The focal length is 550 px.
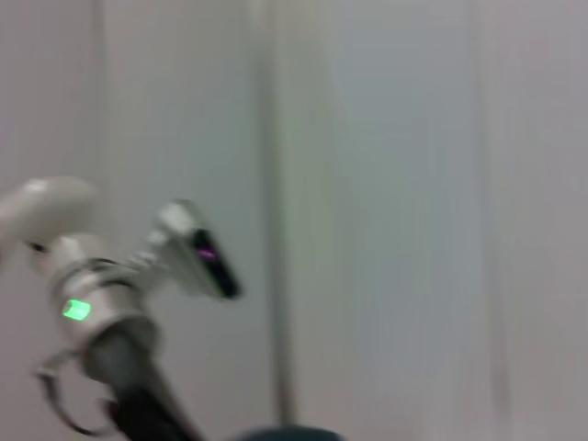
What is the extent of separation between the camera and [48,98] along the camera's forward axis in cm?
111.5

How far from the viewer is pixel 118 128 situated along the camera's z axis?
1.123 m

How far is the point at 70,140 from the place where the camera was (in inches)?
44.17

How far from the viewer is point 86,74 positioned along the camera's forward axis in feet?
3.660

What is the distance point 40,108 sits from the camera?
1.116 metres

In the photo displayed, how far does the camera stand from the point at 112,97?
1119 mm

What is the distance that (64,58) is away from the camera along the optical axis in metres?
1.113

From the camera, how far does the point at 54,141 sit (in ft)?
3.676
